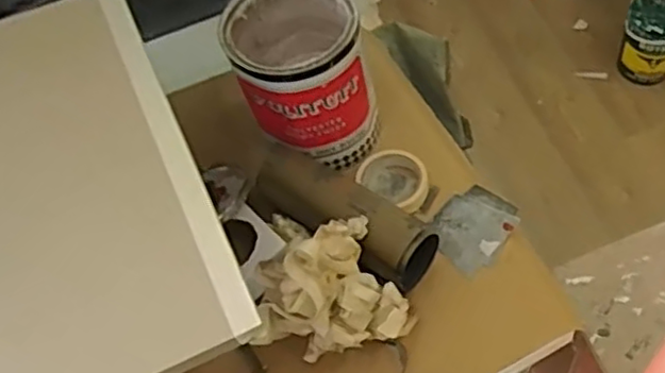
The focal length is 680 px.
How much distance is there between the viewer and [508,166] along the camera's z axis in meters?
1.854

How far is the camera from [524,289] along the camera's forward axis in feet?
2.808

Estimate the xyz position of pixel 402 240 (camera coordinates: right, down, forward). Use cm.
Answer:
(8.7, 6.5, 82.2)

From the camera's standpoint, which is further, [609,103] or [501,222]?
[609,103]

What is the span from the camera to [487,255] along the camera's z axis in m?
0.869

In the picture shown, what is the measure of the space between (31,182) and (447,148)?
2.419 feet

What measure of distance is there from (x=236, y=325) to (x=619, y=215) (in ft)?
4.433

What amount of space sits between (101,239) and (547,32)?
1.431m

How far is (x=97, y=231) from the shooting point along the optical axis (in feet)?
4.551

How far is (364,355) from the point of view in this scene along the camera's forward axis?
0.829 m

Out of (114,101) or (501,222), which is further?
(114,101)

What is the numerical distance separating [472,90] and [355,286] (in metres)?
1.362

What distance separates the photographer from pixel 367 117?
0.959m

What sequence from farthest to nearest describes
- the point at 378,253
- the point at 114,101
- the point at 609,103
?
the point at 609,103 > the point at 114,101 > the point at 378,253

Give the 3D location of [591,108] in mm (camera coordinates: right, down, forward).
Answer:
(761, -235, 1934)

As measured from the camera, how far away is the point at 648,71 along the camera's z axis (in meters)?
1.877

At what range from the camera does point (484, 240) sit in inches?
34.55

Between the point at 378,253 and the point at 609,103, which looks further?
the point at 609,103

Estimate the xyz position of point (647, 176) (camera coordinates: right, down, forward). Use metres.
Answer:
(0.858, -0.034, 1.743)

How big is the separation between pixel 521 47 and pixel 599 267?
127.5cm

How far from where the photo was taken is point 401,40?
1155 mm

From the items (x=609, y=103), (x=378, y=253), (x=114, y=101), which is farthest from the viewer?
(x=609, y=103)

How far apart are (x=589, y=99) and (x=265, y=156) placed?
1317 mm
